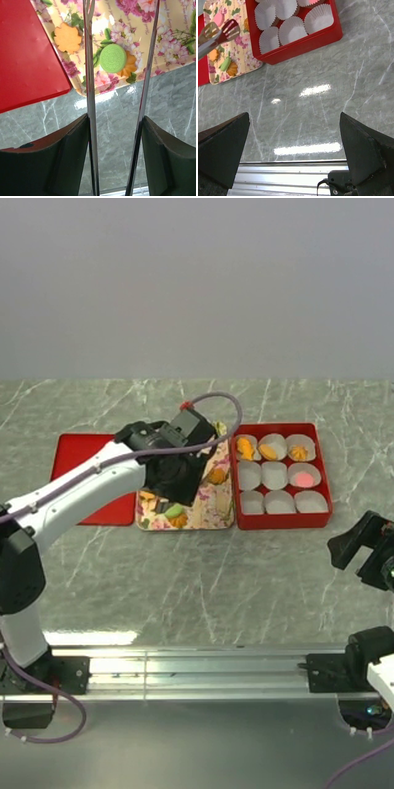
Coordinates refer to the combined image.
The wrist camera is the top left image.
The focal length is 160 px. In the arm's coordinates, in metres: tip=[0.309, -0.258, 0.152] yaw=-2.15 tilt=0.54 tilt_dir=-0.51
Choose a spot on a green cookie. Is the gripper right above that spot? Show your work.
Green cookie: at (114, 58)
Where the gripper would land: (122, 85)
Offset right in the picture ≈ -0.013 m
Offset up in the picture ≈ 0.043 m
Picture right, in the arm's axes = (cos(yaw), sin(yaw)) = (cos(-2.15), sin(-2.15)) = (-0.547, -0.837)
Picture up, in the arm's axes = (-sin(yaw), cos(yaw)) = (0.837, -0.547)
Move = offset right × picture right + offset up × picture up = -0.013 × (-0.547, -0.837) + 0.043 × (0.837, -0.547) = (0.043, -0.013) m
New position = tip + move = (0.309, -0.258) + (0.043, -0.013) = (0.352, -0.271) m
Distance to move = √(0.043² + (-0.013)²) = 0.045 m
Lined up (within 0.02 m)? 0.045 ≥ 0.02, so no
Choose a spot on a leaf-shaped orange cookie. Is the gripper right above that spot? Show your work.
Leaf-shaped orange cookie: at (67, 37)
Where the gripper would land: (122, 85)
Offset right in the picture ≈ -0.083 m
Offset up in the picture ≈ 0.072 m
Picture right, in the arm's axes = (cos(yaw), sin(yaw)) = (cos(-2.15), sin(-2.15)) = (-0.547, -0.837)
Picture up, in the arm's axes = (-sin(yaw), cos(yaw)) = (0.837, -0.547)
Move = offset right × picture right + offset up × picture up = -0.083 × (-0.547, -0.837) + 0.072 × (0.837, -0.547) = (0.106, 0.030) m
New position = tip + move = (0.309, -0.258) + (0.106, 0.030) = (0.415, -0.228) m
Distance to move = √(0.106² + 0.030²) = 0.110 m
Lined up (within 0.02 m)? 0.110 ≥ 0.02, so no
